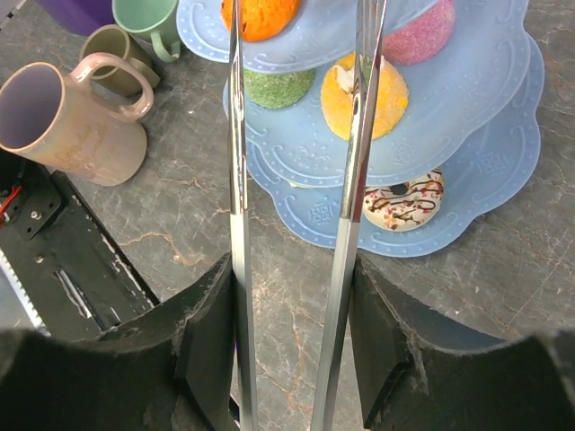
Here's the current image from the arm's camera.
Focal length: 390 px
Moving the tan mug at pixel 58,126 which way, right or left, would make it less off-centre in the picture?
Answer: right
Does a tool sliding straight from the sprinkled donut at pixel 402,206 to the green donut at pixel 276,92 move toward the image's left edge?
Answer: yes
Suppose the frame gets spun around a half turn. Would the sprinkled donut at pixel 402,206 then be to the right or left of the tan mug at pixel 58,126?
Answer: left
